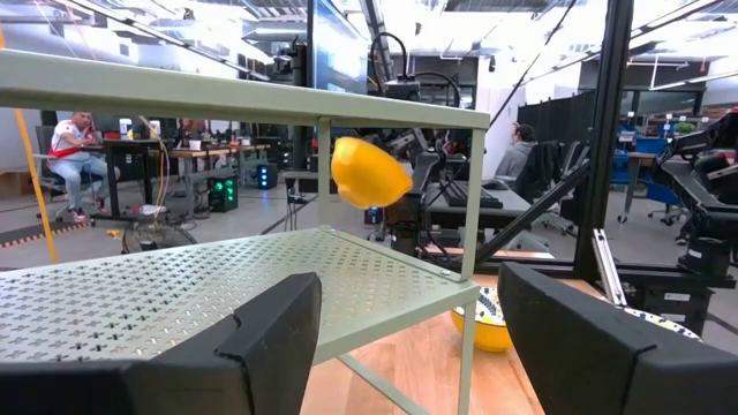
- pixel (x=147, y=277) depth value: 282mm.
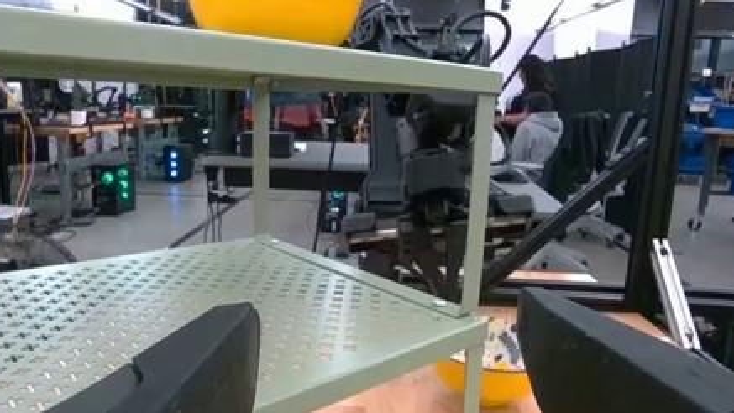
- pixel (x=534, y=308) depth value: 99mm.
